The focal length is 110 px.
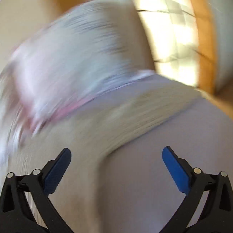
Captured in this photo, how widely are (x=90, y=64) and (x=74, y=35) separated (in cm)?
11.2

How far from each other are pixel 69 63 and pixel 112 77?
0.14m

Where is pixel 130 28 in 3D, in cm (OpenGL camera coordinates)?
(6.0, 37.7, -36.2)

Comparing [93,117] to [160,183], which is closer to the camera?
[160,183]

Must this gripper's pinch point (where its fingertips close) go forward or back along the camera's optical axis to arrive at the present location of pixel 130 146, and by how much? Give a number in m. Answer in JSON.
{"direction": "forward", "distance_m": 0.062}

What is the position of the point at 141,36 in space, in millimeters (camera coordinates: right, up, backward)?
(123, 388, -426)

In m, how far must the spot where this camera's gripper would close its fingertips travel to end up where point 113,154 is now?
0.07

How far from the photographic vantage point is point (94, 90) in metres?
0.34

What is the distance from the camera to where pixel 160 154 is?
0.16 m

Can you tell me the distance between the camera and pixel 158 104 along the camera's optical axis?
0.24 metres

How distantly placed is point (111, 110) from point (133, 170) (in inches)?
6.32

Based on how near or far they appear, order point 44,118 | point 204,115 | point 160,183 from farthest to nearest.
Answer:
point 44,118, point 204,115, point 160,183

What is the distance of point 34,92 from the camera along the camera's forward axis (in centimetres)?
28.1

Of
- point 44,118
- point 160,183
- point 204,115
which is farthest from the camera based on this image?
point 44,118

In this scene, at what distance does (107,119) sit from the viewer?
261 millimetres

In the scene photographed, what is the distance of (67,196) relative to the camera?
14.9 centimetres

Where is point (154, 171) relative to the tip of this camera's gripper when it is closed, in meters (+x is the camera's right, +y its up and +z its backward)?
(0.055, -0.045, -0.016)

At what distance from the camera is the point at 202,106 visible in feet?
0.61

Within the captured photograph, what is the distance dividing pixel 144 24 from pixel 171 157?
654mm

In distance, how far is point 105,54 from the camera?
30.0cm

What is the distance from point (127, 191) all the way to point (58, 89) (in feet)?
1.04

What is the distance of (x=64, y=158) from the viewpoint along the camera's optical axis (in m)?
0.09

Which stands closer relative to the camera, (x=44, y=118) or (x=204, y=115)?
(x=204, y=115)

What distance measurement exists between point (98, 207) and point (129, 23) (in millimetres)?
601

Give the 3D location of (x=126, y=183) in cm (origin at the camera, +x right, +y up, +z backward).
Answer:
(1.5, -10.1, -14.5)

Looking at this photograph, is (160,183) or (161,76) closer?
(160,183)

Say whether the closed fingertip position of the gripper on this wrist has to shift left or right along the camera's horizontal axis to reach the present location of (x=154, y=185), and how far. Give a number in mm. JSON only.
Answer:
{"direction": "right", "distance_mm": 53}
